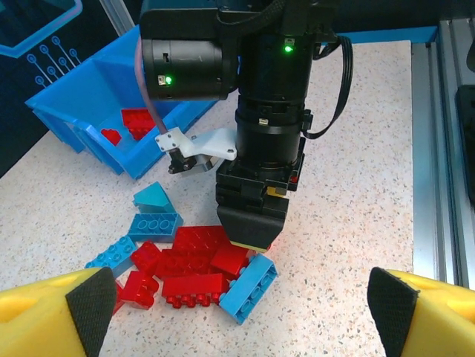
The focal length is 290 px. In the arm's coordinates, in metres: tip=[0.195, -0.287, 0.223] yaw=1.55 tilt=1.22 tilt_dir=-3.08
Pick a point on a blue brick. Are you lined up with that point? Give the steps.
Blue brick: at (256, 278)
Spot straight below the gripper: below the picture
Offset right in the picture ≈ -0.028 m
Offset up in the picture ≈ 0.079 m
Picture right, in the arm's axes = (cos(yaw), sin(yaw)) = (cos(1.55), sin(1.55)) = (0.021, 1.000)
Picture up, in the arm's axes = (-sin(yaw), cos(yaw)) = (-1.000, 0.021)
Move = offset right · picture right + offset up · picture up = -0.028 · (0.021, 1.000) + 0.079 · (-1.000, 0.021) = (-0.080, -0.026) m
New position = tip + move = (0.195, -0.287) + (-0.080, -0.026) = (0.115, -0.313) m
Distance to move = √((-0.080)² + (-0.026)²) = 0.084 m
Lined up (within 0.02 m)? 0.084 ≥ 0.02, so no
